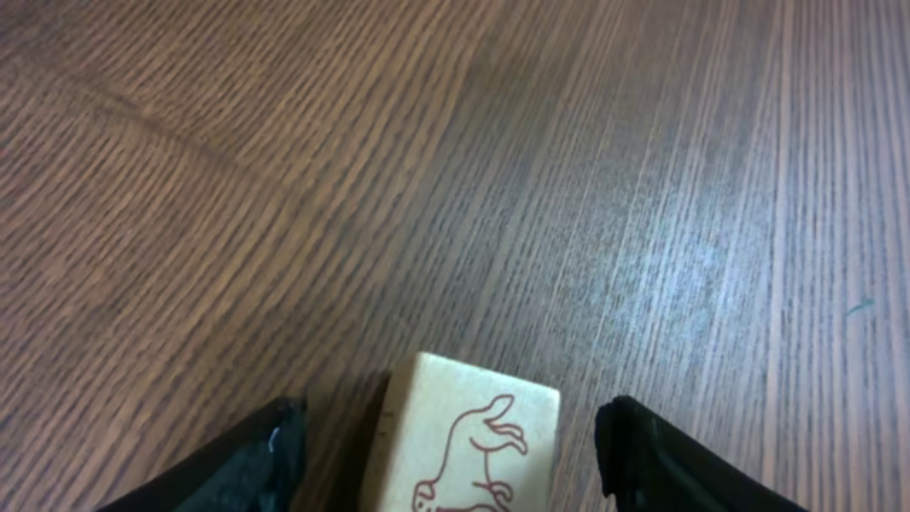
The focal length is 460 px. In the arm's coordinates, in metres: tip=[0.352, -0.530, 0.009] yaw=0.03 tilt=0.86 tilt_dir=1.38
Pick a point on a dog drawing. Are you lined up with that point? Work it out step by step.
Dog drawing: pixel (481, 435)
Spot straight below the gripper: (451, 419)
Offset right in the picture ~ 0.002 m
Offset up in the picture ~ -0.003 m
Picture right, in the arm's axes = (cos(yaw), sin(yaw)) = (cos(0.03), sin(0.03)) = (1.000, 0.030)
Picture up, in the arm's axes = (-sin(yaw), cos(yaw)) = (-0.030, 1.000)
Move = offset right * picture right + offset up * picture up = 0.002 * (1.000, 0.030) + (-0.003) * (-0.030, 1.000) = (0.002, -0.003) m
New position = tip + move = (0.352, -0.530) + (0.002, -0.003) = (0.354, -0.533) m
Length of the move = sqrt(0.002**2 + (-0.003)**2) = 0.004 m
Lined up (within 0.02 m)? 0.004 < 0.02, so yes
